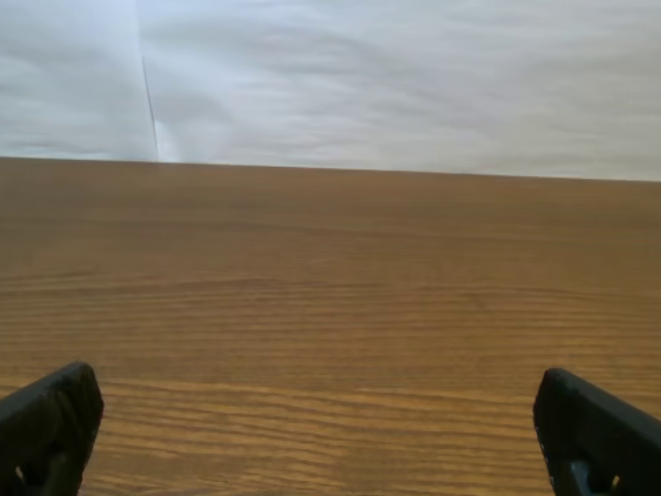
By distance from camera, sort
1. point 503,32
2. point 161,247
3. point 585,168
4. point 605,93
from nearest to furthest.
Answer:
point 161,247
point 503,32
point 605,93
point 585,168

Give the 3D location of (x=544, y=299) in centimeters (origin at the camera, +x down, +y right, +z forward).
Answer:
(4.6, 19.1, 40.6)

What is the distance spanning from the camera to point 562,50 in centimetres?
54.3

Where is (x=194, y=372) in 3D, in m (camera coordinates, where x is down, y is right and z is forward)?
(0.088, -0.096, 0.314)

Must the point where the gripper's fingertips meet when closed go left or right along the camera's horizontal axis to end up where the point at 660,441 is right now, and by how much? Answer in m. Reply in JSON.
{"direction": "right", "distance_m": 0.051}

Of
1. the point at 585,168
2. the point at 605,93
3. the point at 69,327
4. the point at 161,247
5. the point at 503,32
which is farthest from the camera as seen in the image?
the point at 585,168

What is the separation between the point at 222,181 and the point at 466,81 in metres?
0.331

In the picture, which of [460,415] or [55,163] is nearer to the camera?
[460,415]

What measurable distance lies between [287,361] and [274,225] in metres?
0.199

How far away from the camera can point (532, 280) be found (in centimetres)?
42.9

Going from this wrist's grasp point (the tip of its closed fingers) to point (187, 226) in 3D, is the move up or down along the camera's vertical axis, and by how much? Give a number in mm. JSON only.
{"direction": "up", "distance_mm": 53}

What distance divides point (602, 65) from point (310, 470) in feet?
1.871

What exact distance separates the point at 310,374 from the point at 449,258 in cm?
20.6

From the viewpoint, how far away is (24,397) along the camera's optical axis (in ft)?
0.246

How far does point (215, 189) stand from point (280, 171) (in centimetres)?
9.8

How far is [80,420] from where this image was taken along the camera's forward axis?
8.9cm

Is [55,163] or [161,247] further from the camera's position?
[55,163]

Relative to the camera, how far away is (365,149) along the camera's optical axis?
2.010 feet

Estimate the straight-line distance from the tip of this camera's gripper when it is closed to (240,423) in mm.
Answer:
208

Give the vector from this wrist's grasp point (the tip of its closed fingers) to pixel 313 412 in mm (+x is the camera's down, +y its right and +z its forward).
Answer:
(77, -9, 194)

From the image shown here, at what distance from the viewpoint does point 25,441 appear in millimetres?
73

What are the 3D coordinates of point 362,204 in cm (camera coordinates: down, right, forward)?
(-5.2, 3.8, 54.2)

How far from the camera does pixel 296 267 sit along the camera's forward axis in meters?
0.426

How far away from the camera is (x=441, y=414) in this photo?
296 mm

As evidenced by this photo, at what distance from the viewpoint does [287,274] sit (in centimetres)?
41.7
